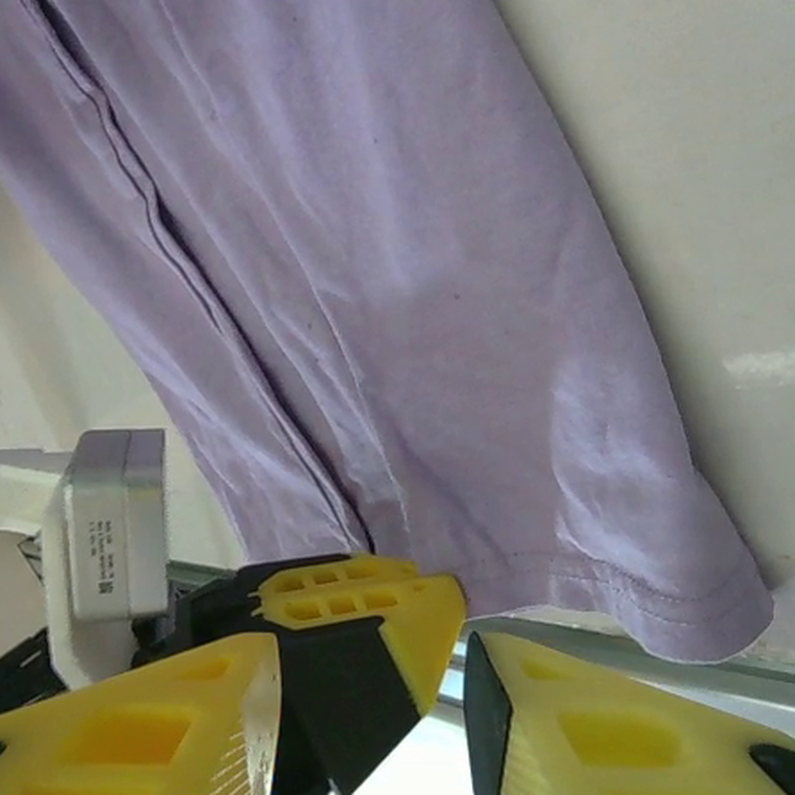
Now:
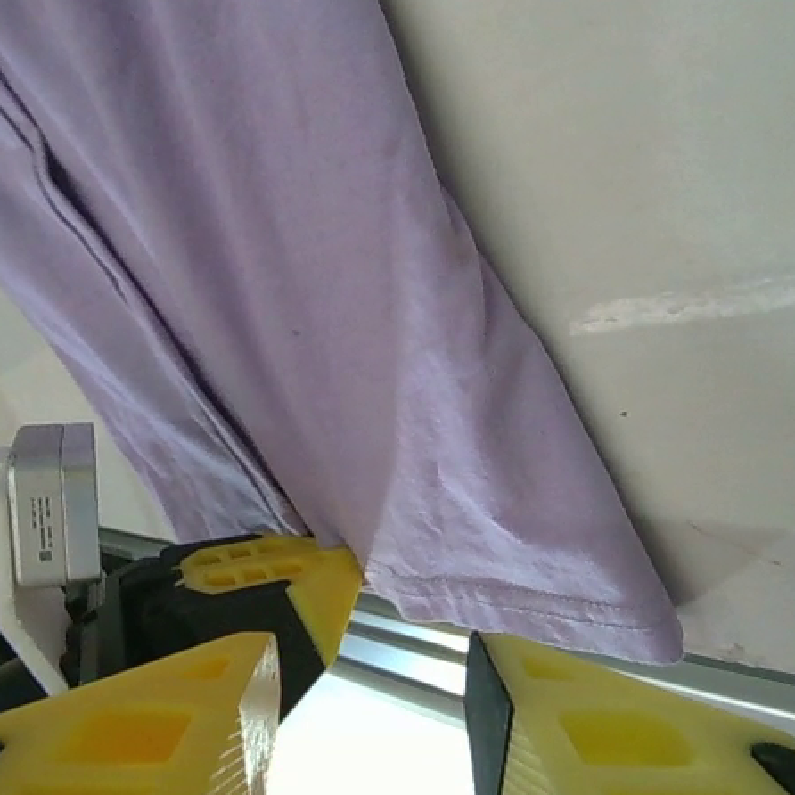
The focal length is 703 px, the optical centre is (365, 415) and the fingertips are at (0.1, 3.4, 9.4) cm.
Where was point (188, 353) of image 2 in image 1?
[269, 371]
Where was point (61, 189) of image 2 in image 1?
[168, 230]
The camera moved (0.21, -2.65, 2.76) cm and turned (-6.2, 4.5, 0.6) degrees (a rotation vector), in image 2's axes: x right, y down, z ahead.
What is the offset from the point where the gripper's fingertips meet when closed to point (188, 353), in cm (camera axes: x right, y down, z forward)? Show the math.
Match in image 1: (269, 371)
Lens distortion: small
With the camera's turn undone = (269, 371) rotated by (6.2, -4.5, -0.6) degrees = (209, 294)
Disparity in y = 294 − 353 = -59 px
Pixels from centre = 294 − 415 = -121 px
Depth = (focal length × move down − pixels from centre × move ahead) ÷ disparity = (703 × (-2.65) − (-121) × 2.76) ÷ (-59) = (-1862.95 − (-333.96)) ÷ (-59) = -1528.99 ÷ (-59) = 25.9 cm
Right of the camera = (x − centre x) × depth ÷ focal length = (188 − 365) × 25.9 ÷ 703 = -6.5 cm
Down from the camera = (y − centre y) × depth ÷ focal length = (353 − 415) × 25.9 ÷ 703 = -2.3 cm
Offset = (right, down, depth) − fingertips = (-6.5, -2.3, 25.9) − (0.1, 3.4, 9.4) = (-6.6, -5.7, 16.5) cm
Between the fingers? no
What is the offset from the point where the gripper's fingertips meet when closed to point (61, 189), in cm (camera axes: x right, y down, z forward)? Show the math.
Match in image 1: (168, 230)
Lens distortion: small
With the camera's turn undone = (168, 230) rotated by (6.2, -4.5, -0.6) degrees = (96, 142)
Disparity in y = 142 − 189 = -47 px
Pixels from centre = 142 − 415 = -273 px
Depth = (focal length × move down − pixels from centre × move ahead) ÷ disparity = (703 × (-2.65) − (-273) × 2.76) ÷ (-47) = (-1862.95 − (-753.48)) ÷ (-47) = -1109.47 ÷ (-47) = 23.6 cm
Right of the camera = (x − centre x) × depth ÷ focal length = (61 − 365) × 23.6 ÷ 703 = -10.2 cm
Down from the camera = (y − centre y) × depth ÷ focal length = (189 − 415) × 23.6 ÷ 703 = -7.6 cm
Offset = (right, down, depth) − fingertips = (-10.2, -7.6, 23.6) − (0.1, 3.4, 9.4) = (-10.3, -11.0, 14.2) cm
Between the fingers? no
